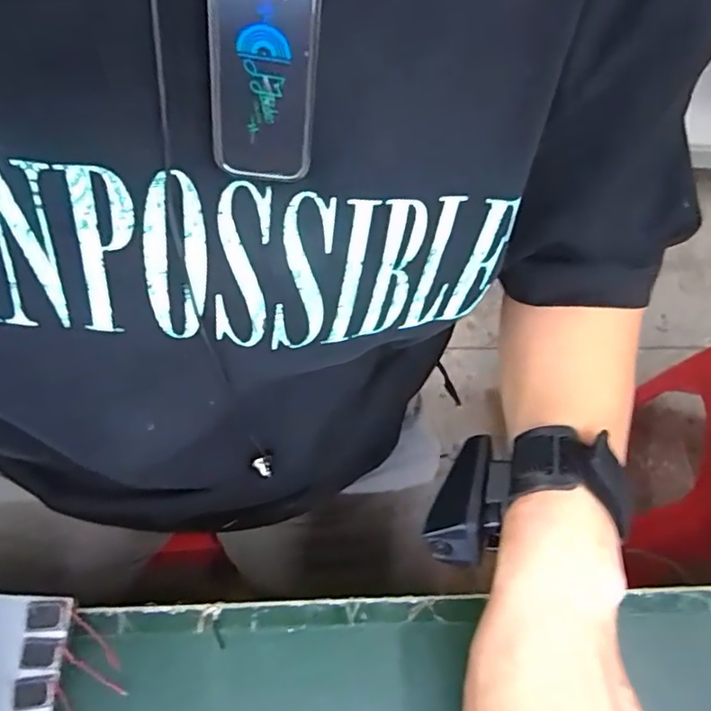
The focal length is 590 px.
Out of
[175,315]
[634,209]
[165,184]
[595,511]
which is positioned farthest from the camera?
[634,209]

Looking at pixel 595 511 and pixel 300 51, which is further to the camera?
pixel 595 511

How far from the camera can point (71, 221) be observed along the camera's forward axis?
0.19 metres

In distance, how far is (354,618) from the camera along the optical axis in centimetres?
29.3

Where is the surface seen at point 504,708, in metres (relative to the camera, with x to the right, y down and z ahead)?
(0.058, 0.138, 0.213)

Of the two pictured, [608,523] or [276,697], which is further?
[276,697]

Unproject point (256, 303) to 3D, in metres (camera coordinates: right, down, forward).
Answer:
(-0.034, -0.017, 0.214)

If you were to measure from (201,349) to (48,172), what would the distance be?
0.245 feet

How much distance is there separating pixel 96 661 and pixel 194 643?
43 millimetres

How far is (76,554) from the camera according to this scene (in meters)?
0.49

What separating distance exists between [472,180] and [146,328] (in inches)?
5.04

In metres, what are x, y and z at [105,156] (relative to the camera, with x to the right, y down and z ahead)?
(-0.070, -0.055, 0.180)

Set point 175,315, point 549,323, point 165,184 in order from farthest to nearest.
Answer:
1. point 549,323
2. point 175,315
3. point 165,184

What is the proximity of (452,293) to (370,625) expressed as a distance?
0.566 ft

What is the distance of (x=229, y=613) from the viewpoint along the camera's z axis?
0.29 meters

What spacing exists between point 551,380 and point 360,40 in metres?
0.19

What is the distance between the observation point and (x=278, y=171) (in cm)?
18.1

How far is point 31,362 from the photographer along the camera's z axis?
0.23 metres

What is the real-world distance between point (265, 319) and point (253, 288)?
0.01 m

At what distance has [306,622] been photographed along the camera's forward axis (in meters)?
0.29

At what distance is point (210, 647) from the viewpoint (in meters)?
0.29

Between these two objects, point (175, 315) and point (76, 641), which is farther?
point (76, 641)

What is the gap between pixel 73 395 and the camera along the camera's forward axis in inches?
9.67
